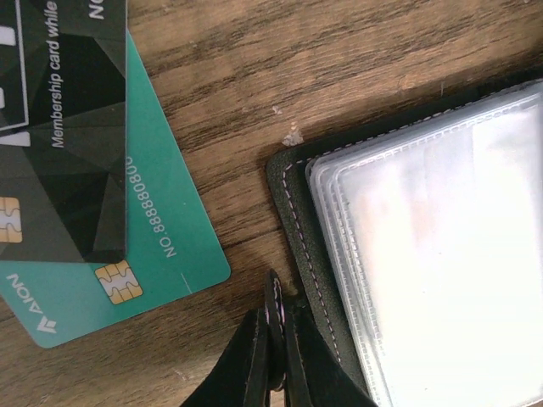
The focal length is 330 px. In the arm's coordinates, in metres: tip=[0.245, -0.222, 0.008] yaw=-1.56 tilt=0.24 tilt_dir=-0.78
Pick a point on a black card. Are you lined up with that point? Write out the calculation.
Black card: pixel (63, 203)
Where the gripper would land: (277, 327)
Offset right in the picture ≈ -0.051 m
Offset up in the picture ≈ 0.041 m
Picture right, in the arm's axes = (cos(yaw), sin(yaw)) = (cos(-1.56), sin(-1.56)) = (0.011, -1.000)
Picture up, in the arm's axes = (-sin(yaw), cos(yaw)) = (1.000, 0.011)
Move = offset right × picture right + offset up × picture up = -0.051 × (0.011, -1.000) + 0.041 × (1.000, 0.011) = (0.040, 0.051) m
New position = tip + move = (0.245, -0.222) + (0.040, 0.051) = (0.285, -0.171) m
Distance to move = √(0.040² + 0.051²) = 0.065 m
Lined up (within 0.02 m)? 0.065 ≥ 0.02, so no
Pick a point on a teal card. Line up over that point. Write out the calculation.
Teal card: pixel (63, 301)
Where the gripper would land: (277, 327)
Offset right in the picture ≈ -0.055 m
Offset up in the picture ≈ 0.015 m
Picture right, in the arm's axes = (cos(yaw), sin(yaw)) = (cos(-1.56), sin(-1.56)) = (0.011, -1.000)
Picture up, in the arm's axes = (-sin(yaw), cos(yaw)) = (1.000, 0.011)
Move = offset right × picture right + offset up × picture up = -0.055 × (0.011, -1.000) + 0.015 × (1.000, 0.011) = (0.014, 0.055) m
New position = tip + move = (0.245, -0.222) + (0.014, 0.055) = (0.259, -0.167) m
Distance to move = √(0.014² + 0.055²) = 0.057 m
Lined up to begin with (within 0.02 m)? 0.057 ≥ 0.02, so no
